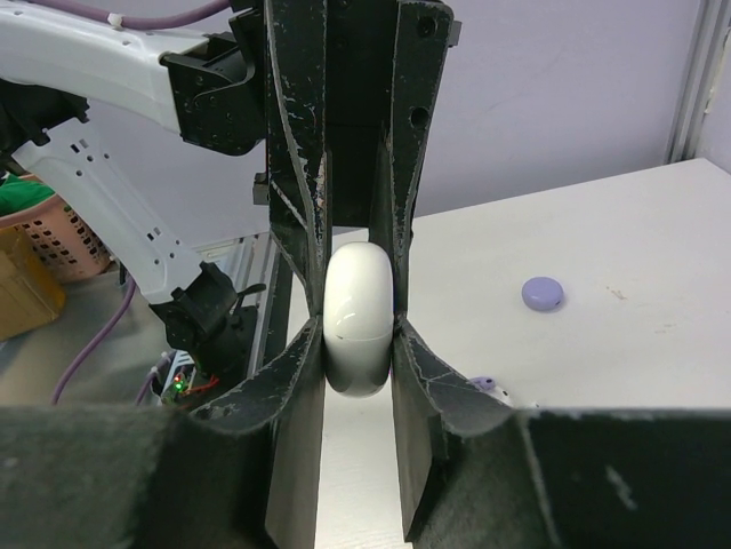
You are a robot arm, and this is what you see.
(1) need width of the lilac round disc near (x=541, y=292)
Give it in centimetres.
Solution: 5 centimetres
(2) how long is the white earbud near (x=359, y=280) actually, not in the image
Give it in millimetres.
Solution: Roughly 46 millimetres.
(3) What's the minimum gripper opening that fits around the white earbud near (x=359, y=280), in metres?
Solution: Just about 0.02 metres.
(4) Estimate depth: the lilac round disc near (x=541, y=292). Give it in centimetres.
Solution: Around 55 centimetres.
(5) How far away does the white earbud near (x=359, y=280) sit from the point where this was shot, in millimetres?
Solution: The white earbud near (x=359, y=280) sits about 127 millimetres away.
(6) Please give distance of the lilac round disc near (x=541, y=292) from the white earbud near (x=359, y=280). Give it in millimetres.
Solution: roughly 480 millimetres
